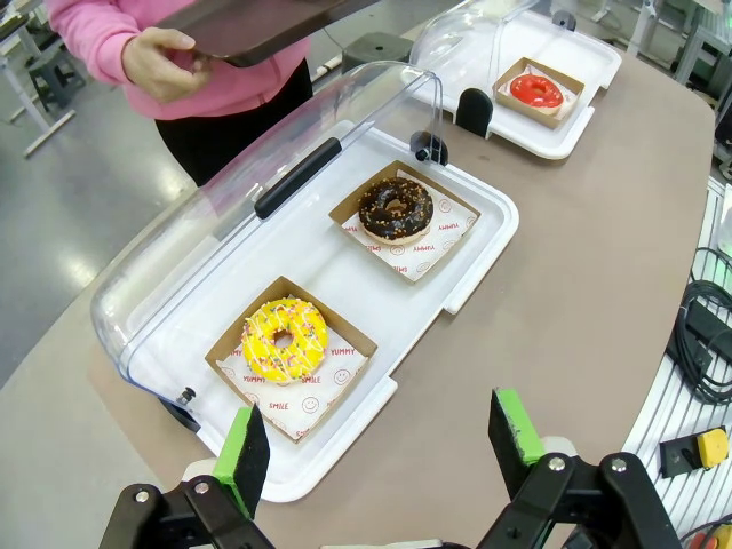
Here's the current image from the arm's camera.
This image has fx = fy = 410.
[request] So how far away from us is the point at (718, 321) in this picture in cm? Answer in a sentence.
[reply] It's 56 centimeters away.
[request] I want to know how far the point at (480, 183) is from the point at (256, 278). Use cm. Tell me briefly.
[reply] Approximately 31 centimeters.
[request] please estimate depth for the point at (225, 214)
Use cm. Tell me briefly.
[reply] 32 centimeters, roughly.
[request] Tell me the distance from the viewpoint to the point at (480, 183). Use cm. Answer in a sentence.
[reply] That's 52 centimeters.
[request] What's the distance from my viewpoint to the point at (469, 476) in cm? Tell me briefly.
[reply] About 38 centimeters.
[request] distance from camera to the point at (622, 172) in cm? Tell me briefly.
[reply] Close to 56 centimeters.
[request] At what distance from the camera does the point at (248, 275) appear in cm? Tell me briefly.
[reply] Roughly 50 centimeters from the viewpoint.
[request] What's the distance between the point at (622, 172) and the point at (718, 321) in cm? Tell me briefly.
[reply] Straight line: 34 centimeters.
